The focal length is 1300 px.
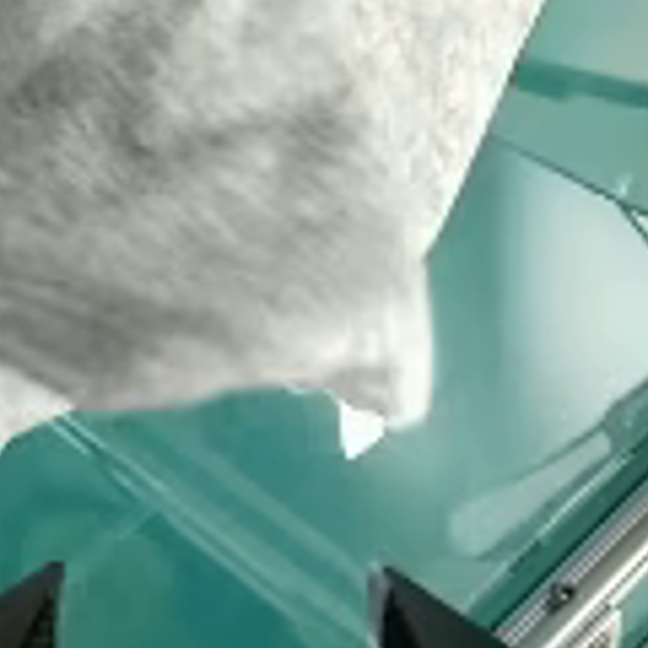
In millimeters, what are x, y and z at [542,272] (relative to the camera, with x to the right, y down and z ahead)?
(63, -15, 384)

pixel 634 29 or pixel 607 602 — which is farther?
pixel 607 602

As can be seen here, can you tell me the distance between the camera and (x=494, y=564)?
45.0 cm

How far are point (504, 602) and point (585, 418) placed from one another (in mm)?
76

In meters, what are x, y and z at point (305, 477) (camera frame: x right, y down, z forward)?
(-0.005, 0.041, 0.343)

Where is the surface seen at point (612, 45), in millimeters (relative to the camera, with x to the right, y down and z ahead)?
(76, -73, 355)

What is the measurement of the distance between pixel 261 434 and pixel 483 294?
82 mm

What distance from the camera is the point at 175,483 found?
306 millimetres

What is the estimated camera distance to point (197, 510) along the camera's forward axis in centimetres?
31.6

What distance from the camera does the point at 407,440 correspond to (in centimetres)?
37.0

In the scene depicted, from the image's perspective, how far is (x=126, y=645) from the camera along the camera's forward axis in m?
0.321

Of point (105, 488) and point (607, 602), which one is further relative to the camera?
point (607, 602)

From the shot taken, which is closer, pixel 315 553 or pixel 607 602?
pixel 315 553

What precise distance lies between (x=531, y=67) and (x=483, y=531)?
0.166 m

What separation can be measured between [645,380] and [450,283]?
14.4 cm

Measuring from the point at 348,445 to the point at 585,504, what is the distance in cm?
16.3

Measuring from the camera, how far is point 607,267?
0.411 metres

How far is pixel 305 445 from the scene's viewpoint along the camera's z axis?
336 millimetres

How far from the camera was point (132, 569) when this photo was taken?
309 millimetres

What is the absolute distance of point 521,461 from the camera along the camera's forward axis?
1.407 ft

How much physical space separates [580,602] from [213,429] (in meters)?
0.236
